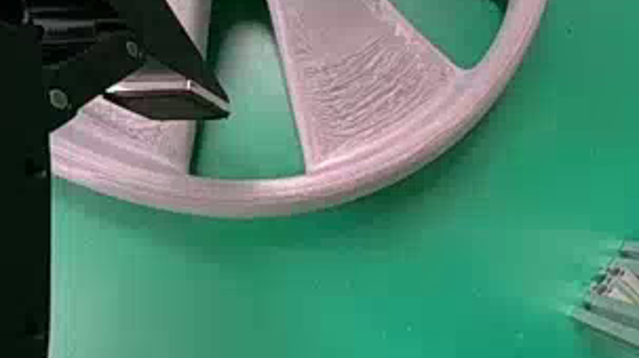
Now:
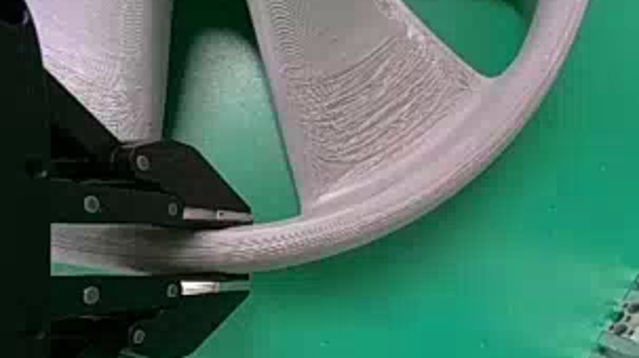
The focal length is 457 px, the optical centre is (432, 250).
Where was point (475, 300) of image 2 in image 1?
[473, 255]
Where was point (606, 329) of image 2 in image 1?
[590, 289]
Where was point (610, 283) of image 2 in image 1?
[596, 251]
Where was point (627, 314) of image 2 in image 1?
[609, 277]
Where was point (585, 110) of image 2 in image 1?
[579, 94]
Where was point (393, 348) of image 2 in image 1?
[401, 292]
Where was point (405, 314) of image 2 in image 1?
[413, 264]
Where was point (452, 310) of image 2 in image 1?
[453, 263]
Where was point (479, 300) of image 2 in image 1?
[477, 256]
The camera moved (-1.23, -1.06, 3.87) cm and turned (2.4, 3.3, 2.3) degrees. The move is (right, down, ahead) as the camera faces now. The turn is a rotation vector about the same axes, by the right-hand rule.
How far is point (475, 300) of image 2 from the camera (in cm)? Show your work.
Same point in image 1: (473, 255)
Lens distortion: small
Corrected for the turn = (473, 255) rotated by (-2.4, -3.3, -2.3) degrees = (447, 273)
Disparity in x = 447 - 475 = -28 px
Pixels from centre = 447 - 432 = 15 px
Depth = (focal length * move right - pixels from centre * move ahead) / disparity = (457 * (-1.23) - 15 * 3.87) / (-28) = (-562.11 - 58.05) / (-28) = -620.16 / (-28) = 22.1 cm
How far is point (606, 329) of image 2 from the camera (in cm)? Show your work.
Same point in image 1: (590, 289)
Lens distortion: small
Corrected for the turn = (590, 289) rotated by (-2.4, -3.3, -2.3) degrees = (563, 302)
Disparity in x = 563 - 606 = -43 px
Pixels from centre = 563 - 432 = 131 px
Depth = (focal length * move right - pixels from centre * move ahead) / disparity = (457 * (-1.23) - 131 * 3.87) / (-43) = (-562.11 - 506.97) / (-43) = -1069.08 / (-43) = 24.9 cm
